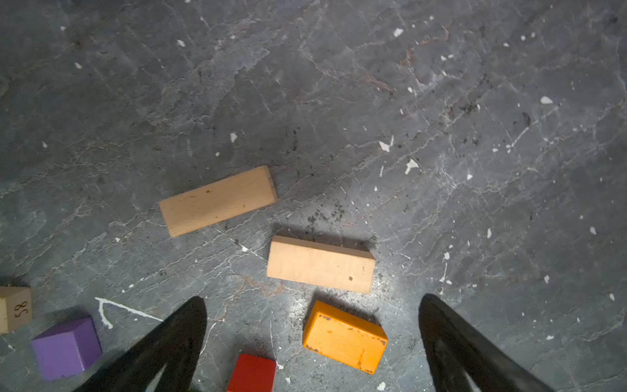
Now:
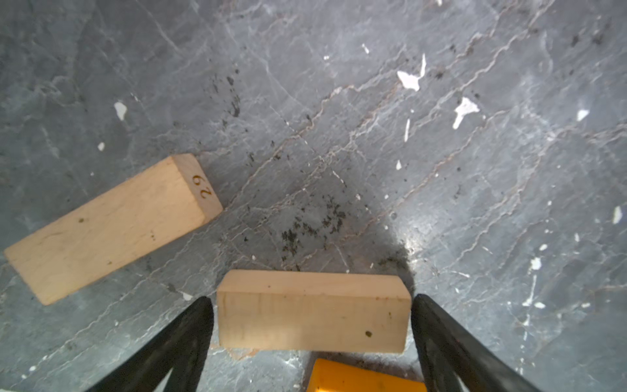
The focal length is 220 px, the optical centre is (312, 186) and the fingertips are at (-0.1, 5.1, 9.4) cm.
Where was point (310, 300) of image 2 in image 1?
[321, 253]
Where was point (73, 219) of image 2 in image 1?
[204, 190]
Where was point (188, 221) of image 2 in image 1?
[265, 201]
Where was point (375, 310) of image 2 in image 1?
[355, 264]
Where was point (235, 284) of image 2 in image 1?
[280, 240]
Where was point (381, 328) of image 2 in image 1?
[358, 275]
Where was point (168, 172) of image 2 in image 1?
[260, 173]
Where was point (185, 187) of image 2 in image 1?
[267, 183]
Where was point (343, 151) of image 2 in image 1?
[347, 176]
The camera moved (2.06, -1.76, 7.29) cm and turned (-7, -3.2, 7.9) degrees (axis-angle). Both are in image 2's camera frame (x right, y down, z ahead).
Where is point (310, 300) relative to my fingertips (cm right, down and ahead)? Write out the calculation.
Match in image 1: (321, 253)
Lens distortion: small
Without the rotation = (321, 253) rotated by (7, 3.2, -7.9) degrees = (340, 222)
Shift in y = 222 - 300 = -78 px
Pixels from centre = 222 - 186 = 36 px
Depth = (focal length * move down - pixels from centre * move ahead) / shift = (220 * (-1.76) - 36 * 7.29) / (-78) = (-387.2 - 262.44) / (-78) = -649.64 / (-78) = 8.3 cm
Right of the camera: about -0.1 cm
Down from the camera: about 4.1 cm
Offset = (right, down, depth) - fingertips = (-0.1, 4.1, 8.3) - (-0.1, 5.1, 9.4) = (0.0, -1.0, -1.1) cm
Is that point where the fingertips would close? maybe
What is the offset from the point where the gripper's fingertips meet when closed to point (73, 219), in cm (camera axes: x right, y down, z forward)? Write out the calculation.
Match in image 1: (204, 190)
Lens distortion: small
Without the rotation = (204, 190) rotated by (7, 3.2, -7.9) degrees = (218, 177)
Shift in x = 218 - 73 = 145 px
Pixels from centre = 218 - 312 = -94 px
Depth = (focal length * move right - pixels from centre * move ahead) / shift = (220 * 2.06 - (-94) * 7.29) / 145 = (453.2 - (-685.26)) / 145 = 1138.46 / 145 = 7.9 cm
Right of the camera = (x - centre x) * depth / focal length = (73 - 312) * 7.9 / 220 = -8.6 cm
Down from the camera = (y - centre y) * depth / focal length = (219 - 186) * 7.9 / 220 = 1.2 cm
Offset = (right, down, depth) - fingertips = (-8.6, 1.2, 7.9) - (-0.1, 5.1, 9.4) = (-8.5, -3.9, -1.5) cm
Is that point where the fingertips would close? no
